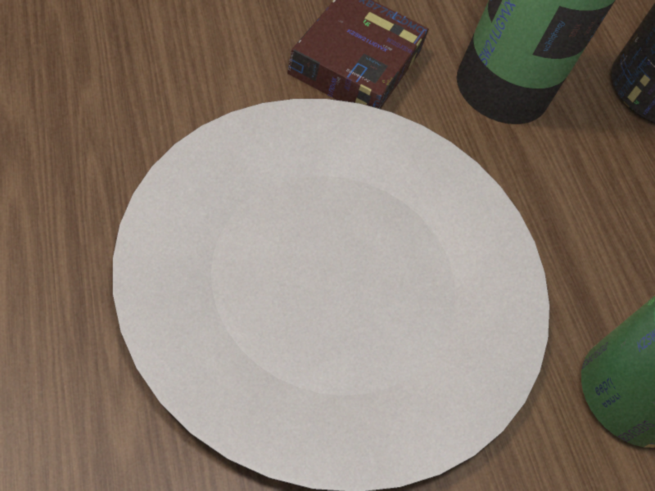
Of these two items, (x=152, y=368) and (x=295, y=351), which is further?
(x=295, y=351)

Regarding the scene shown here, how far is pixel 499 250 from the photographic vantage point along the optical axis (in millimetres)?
491

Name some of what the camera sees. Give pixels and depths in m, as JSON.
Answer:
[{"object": "box", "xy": [357, 51], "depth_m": 0.543}]

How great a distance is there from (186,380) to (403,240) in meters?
0.17

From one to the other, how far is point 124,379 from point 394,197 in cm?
21.2

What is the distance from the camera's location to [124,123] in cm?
50.7

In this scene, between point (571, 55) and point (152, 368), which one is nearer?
point (152, 368)

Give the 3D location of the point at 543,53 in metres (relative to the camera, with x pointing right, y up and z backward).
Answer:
(0.146, 0.130, -0.507)

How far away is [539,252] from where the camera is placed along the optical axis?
0.51 meters

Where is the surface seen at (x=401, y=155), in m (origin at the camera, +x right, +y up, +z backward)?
(0.051, 0.062, -0.519)

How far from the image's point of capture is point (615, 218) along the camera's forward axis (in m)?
0.54

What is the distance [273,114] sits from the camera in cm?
51.2

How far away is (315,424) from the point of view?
1.352ft

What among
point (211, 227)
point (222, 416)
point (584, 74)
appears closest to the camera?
point (222, 416)

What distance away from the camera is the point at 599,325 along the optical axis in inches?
19.28

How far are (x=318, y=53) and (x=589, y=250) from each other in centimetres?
23.6

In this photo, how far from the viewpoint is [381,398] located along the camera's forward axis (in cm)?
43.1

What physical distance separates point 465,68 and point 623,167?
0.14 m
